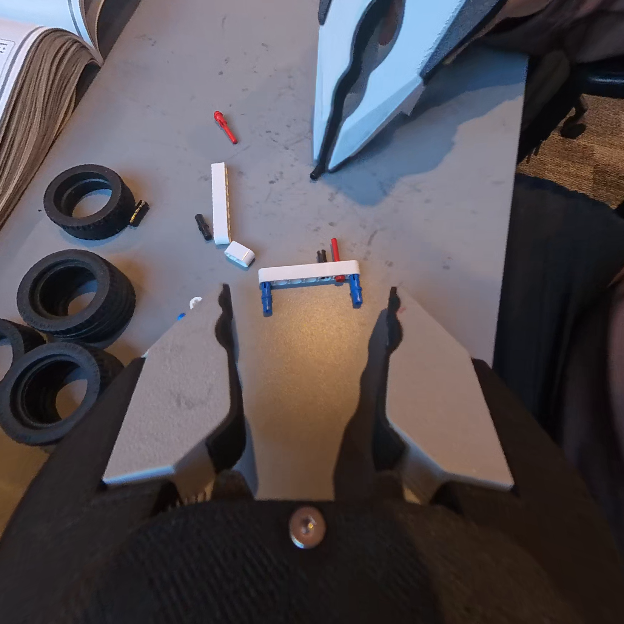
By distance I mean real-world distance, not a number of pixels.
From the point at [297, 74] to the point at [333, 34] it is 69 mm.
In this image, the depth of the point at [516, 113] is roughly 212 mm.
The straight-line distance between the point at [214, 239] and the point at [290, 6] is 216 mm.
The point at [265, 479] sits 137 mm from the camera.
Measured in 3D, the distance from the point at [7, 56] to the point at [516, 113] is 314 mm.
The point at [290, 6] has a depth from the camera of 245 mm.
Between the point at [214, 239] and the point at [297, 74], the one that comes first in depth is the point at [214, 239].
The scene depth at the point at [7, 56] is 170 mm.
